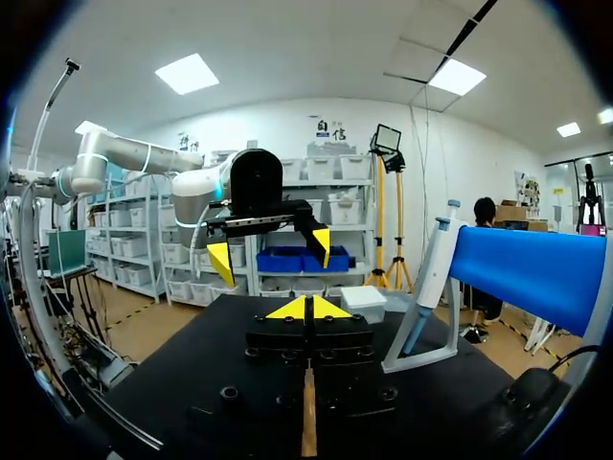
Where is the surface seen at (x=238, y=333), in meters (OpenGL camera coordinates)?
(-0.178, -0.271, -0.426)

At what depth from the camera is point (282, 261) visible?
70.73 inches

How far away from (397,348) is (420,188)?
2.466 meters

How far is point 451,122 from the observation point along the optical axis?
2263mm

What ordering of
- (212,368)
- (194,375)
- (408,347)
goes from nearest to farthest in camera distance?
1. (408,347)
2. (194,375)
3. (212,368)

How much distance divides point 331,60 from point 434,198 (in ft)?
6.813

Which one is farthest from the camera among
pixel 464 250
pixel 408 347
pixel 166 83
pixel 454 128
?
pixel 454 128

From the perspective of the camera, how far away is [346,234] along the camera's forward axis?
234.9cm

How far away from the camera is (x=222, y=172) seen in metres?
0.371

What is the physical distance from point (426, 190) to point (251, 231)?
262.9 cm

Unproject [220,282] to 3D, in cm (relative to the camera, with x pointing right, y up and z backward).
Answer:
(-97.5, -62.6, -198.1)

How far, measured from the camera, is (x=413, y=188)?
2.296m

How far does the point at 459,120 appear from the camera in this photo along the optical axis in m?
2.256

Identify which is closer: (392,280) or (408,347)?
(408,347)

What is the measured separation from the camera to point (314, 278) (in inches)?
84.70

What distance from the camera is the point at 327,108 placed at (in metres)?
2.314

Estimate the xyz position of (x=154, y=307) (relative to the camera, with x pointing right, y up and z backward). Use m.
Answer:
(-1.893, -1.004, -1.757)

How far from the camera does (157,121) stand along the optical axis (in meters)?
2.200

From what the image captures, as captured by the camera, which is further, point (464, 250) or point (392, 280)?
point (392, 280)

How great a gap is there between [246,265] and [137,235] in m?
1.970

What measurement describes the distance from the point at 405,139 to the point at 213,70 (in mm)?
2484

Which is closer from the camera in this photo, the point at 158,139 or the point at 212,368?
the point at 212,368

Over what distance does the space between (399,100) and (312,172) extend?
172.3cm
